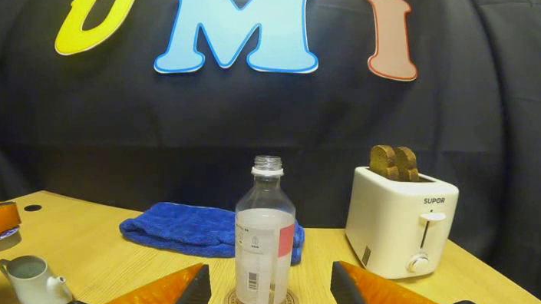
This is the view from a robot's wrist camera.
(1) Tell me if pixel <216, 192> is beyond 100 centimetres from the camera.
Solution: no
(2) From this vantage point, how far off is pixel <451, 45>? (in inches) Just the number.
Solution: 19.2
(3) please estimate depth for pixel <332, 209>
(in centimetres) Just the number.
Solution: 52.3
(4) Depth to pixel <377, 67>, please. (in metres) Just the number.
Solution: 0.497
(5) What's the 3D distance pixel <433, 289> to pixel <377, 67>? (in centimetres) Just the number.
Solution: 51.7
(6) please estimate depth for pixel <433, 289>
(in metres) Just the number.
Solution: 0.240
